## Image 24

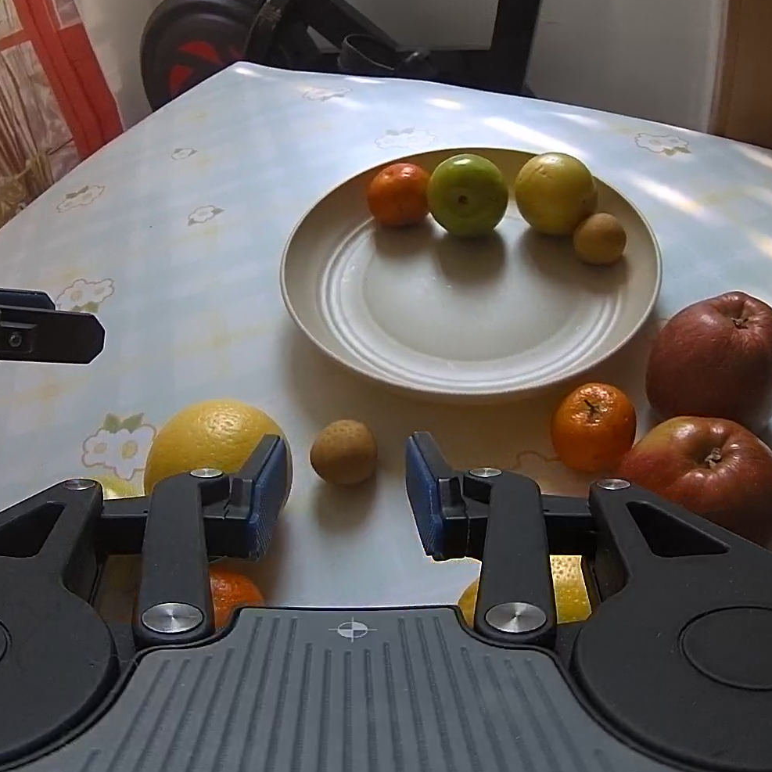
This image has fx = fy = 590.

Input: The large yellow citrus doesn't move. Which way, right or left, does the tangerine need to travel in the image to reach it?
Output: left
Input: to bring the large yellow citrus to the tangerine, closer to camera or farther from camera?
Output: farther
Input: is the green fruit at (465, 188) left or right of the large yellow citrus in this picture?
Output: right
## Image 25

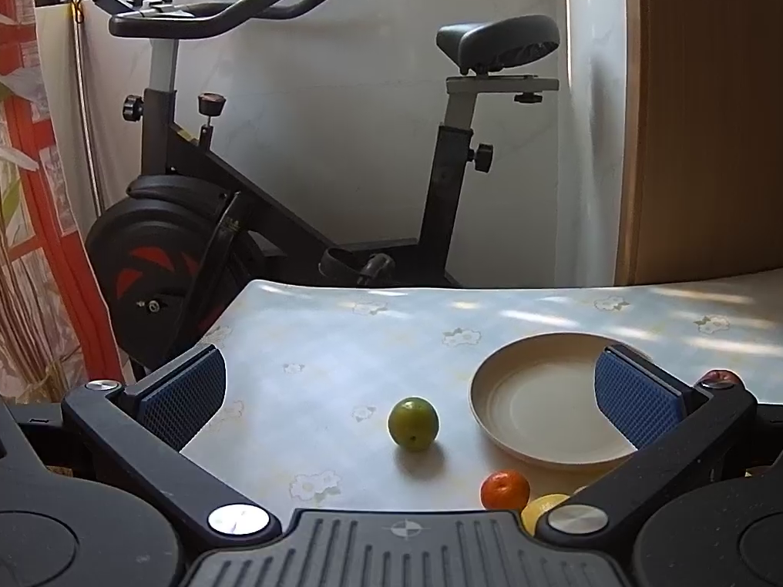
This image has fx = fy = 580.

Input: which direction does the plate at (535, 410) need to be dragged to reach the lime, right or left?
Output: left
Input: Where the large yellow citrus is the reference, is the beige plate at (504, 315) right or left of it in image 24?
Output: right
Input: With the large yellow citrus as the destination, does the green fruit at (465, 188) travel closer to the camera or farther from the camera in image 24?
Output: closer
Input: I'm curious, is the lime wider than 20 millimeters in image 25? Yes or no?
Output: yes
